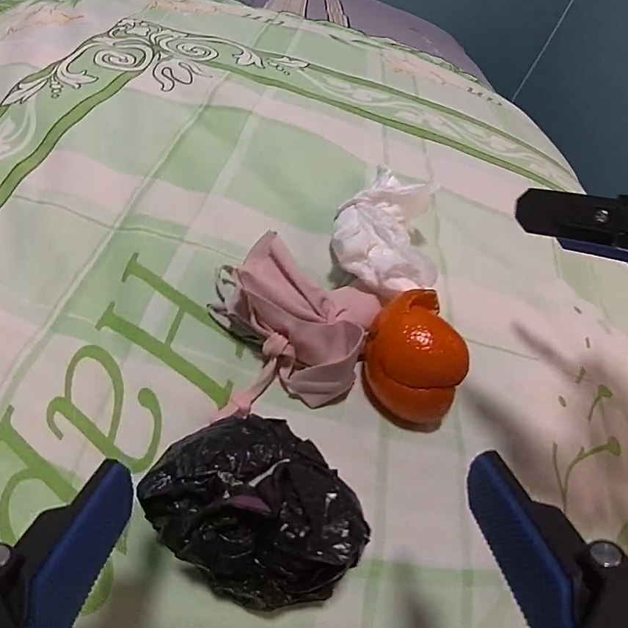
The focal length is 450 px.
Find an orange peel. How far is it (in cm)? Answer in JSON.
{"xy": [416, 361], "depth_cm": 19.5}
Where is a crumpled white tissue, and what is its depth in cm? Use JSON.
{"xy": [381, 240], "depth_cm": 24.6}
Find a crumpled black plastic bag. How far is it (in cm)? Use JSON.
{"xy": [254, 511], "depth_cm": 12.2}
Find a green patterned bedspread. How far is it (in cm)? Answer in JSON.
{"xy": [20, 251], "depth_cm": 21.2}
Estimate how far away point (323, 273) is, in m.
0.269
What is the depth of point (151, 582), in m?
0.138
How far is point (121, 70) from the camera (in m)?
0.356
